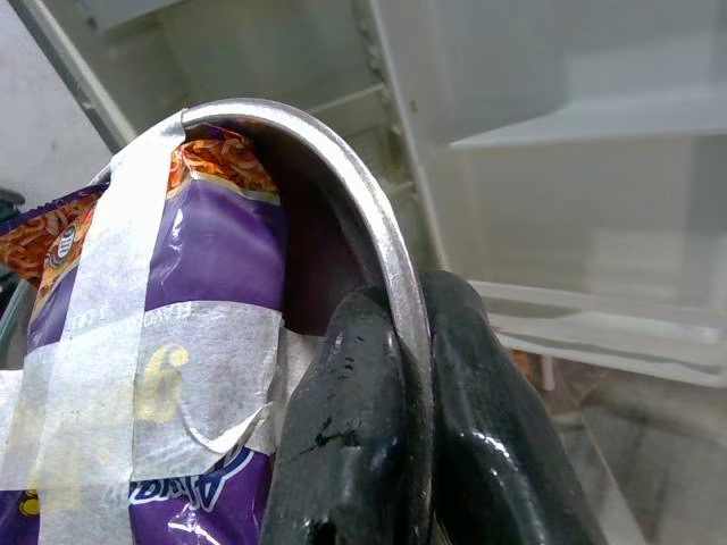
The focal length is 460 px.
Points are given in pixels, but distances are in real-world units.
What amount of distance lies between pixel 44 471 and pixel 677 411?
0.959 meters

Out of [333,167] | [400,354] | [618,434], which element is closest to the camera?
[400,354]

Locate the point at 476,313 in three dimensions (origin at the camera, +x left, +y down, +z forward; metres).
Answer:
(-0.019, 0.008, 0.076)

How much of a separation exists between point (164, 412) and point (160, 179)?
2.40 inches

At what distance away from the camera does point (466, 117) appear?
503 millimetres

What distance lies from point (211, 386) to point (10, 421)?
71 millimetres

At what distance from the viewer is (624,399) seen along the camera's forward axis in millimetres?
847

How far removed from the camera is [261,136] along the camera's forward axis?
12.5cm

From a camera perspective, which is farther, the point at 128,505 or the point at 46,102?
the point at 46,102

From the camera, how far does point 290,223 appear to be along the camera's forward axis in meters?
0.132

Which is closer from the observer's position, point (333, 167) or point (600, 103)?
point (333, 167)

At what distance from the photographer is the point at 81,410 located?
104mm

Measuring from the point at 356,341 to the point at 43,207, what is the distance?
12.4 cm

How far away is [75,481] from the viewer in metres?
0.098

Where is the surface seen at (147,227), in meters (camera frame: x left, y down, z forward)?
(0.055, -0.010, 0.115)

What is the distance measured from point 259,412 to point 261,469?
0.011 metres

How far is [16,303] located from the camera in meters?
0.161

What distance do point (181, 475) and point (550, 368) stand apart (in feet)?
3.014

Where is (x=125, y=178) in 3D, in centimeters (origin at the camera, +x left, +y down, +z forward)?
(6.8, -2.6, 13.1)

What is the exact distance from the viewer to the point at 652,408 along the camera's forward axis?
0.818 m

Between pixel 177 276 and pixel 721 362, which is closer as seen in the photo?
pixel 177 276

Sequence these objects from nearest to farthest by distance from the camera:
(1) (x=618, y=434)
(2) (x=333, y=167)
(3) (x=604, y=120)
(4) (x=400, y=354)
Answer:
(4) (x=400, y=354) → (2) (x=333, y=167) → (3) (x=604, y=120) → (1) (x=618, y=434)

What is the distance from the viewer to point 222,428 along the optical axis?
91mm
